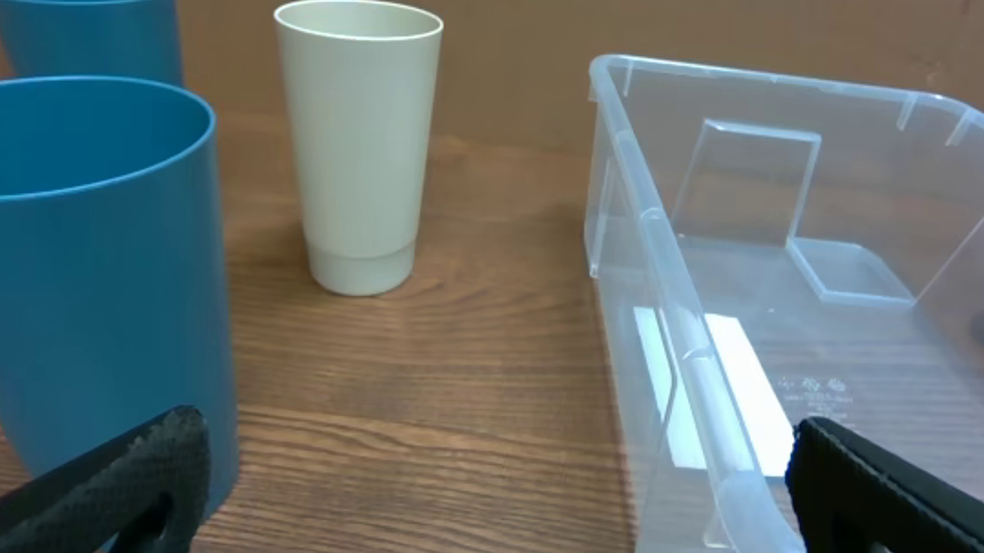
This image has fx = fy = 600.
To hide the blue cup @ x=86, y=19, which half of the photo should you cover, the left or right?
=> left
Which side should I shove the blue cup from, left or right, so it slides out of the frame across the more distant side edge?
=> left
